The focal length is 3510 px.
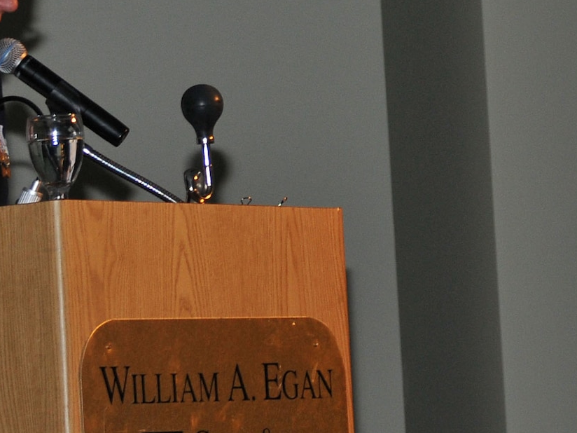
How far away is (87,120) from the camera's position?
4580 millimetres

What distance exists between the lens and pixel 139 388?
3.72m

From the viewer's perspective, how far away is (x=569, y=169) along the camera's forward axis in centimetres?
1035

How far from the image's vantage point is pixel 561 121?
408 inches

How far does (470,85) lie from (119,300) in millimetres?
6580

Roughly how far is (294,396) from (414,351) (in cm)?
521

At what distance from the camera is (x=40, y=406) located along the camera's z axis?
11.8 ft

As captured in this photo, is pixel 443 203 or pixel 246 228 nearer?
pixel 246 228

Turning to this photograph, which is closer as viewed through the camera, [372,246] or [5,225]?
[5,225]

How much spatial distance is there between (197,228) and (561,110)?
6.56 m

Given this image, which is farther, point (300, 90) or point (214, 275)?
point (300, 90)

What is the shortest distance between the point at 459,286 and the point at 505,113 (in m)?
0.79

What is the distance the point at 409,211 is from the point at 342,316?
5.06 metres

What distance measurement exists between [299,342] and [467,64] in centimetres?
616

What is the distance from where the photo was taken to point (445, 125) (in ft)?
32.3

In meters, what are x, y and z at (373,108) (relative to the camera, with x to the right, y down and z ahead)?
(0.22, -0.28, 9.07)

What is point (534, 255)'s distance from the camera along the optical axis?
409 inches

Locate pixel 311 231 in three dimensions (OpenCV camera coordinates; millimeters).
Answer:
(27, 18, 4177)

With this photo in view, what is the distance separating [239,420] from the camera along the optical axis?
393cm

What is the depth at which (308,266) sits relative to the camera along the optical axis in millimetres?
4141

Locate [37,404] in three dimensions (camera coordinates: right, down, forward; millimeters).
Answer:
(-256, 192, 3595)
